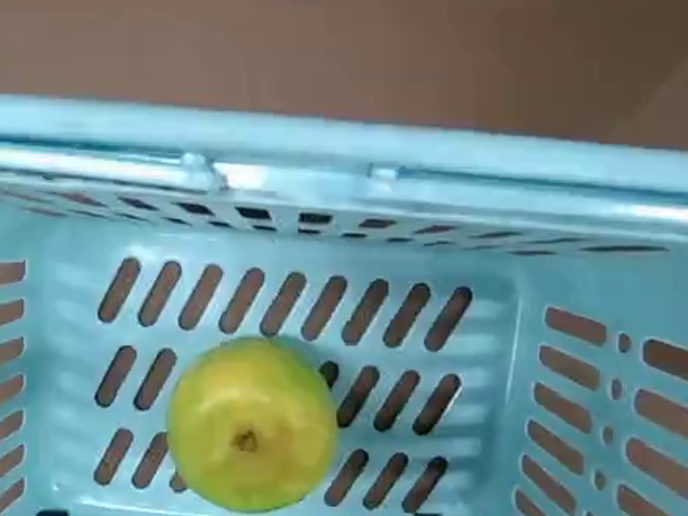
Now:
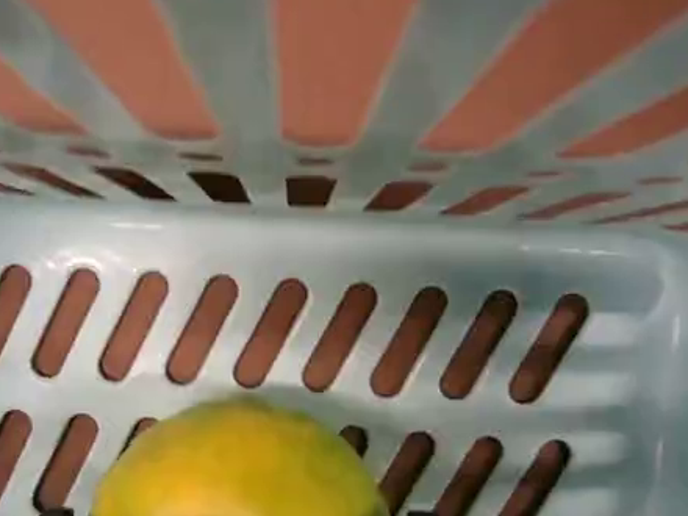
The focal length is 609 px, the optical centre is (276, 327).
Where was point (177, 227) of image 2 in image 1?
[230, 241]
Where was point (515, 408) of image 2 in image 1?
[427, 354]
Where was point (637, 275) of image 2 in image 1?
[500, 277]
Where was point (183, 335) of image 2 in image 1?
[230, 303]
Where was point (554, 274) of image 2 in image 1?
[453, 275]
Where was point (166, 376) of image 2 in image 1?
[219, 327]
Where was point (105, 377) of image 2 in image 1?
[182, 327]
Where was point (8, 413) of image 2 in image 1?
[122, 347]
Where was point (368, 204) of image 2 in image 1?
[344, 233]
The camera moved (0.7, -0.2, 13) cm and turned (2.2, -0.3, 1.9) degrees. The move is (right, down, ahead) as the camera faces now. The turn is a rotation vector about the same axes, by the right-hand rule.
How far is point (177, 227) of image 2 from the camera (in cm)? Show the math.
In image 1: (230, 241)
Lens distortion: small
With the camera's turn undone = (230, 241) rotated by (-2.2, 0.3, -1.9) degrees = (231, 266)
Disparity in x = 231 − 177 = 54 px
Pixels from centre = 231 − 276 = -45 px
Depth = (focal length × move right − pixels from centre × move ahead) / disparity = (609 × 0.7 − (-45) × 13) / 54 = (426.3 − (-585)) / 54 = 1011.3 / 54 = 18.7 cm
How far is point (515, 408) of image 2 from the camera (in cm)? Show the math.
In image 1: (427, 354)
Lens distortion: small
With the camera's turn undone = (427, 354) rotated by (-2.2, 0.3, -1.9) degrees = (432, 372)
Disparity in x = 432 − 515 = -83 px
Pixels from centre = 432 − 276 = 156 px
Depth = (focal length × move right − pixels from centre × move ahead) / disparity = (609 × 0.7 − 156 × 13) / (-83) = (426.3 − 2028) / (-83) = -1601.7 / (-83) = 19.3 cm
